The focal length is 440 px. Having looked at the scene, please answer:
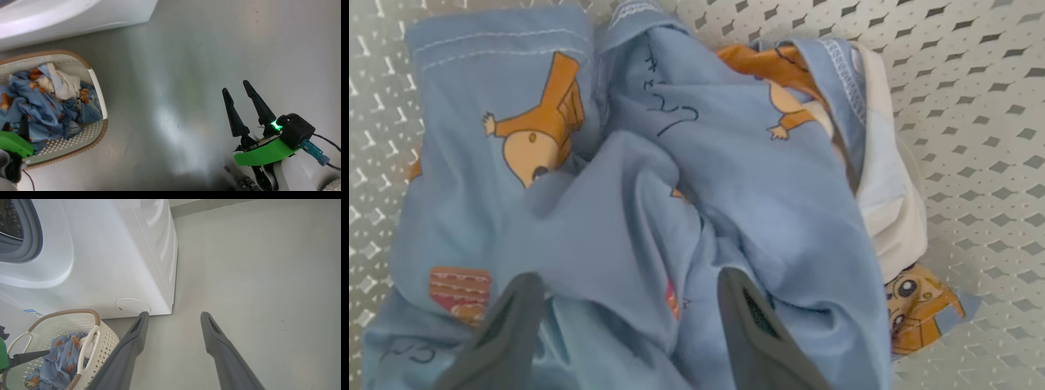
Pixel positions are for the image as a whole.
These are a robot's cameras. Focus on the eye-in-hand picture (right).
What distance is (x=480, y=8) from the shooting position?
0.421 ft

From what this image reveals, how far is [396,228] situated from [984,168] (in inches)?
8.94

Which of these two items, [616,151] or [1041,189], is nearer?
[616,151]

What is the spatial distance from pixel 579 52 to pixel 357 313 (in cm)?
10.6

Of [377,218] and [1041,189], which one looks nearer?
[377,218]

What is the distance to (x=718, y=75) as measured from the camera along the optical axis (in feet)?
0.490

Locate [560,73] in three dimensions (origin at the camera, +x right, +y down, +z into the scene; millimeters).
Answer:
(-43, -38, 137)

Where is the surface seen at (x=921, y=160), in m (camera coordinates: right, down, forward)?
(0.102, -0.015, 0.215)

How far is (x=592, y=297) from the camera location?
103mm

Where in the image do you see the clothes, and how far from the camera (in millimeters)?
[646,215], 116 millimeters

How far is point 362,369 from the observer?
0.115m

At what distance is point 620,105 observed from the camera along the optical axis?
5.95 inches

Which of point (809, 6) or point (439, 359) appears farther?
point (809, 6)

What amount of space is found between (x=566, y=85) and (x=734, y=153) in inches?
2.26

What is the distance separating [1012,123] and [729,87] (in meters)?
0.114

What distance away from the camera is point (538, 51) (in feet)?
0.448

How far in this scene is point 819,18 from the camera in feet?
0.525

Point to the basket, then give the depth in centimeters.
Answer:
(1010,118), 18.0 centimeters

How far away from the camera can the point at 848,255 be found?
12.4cm
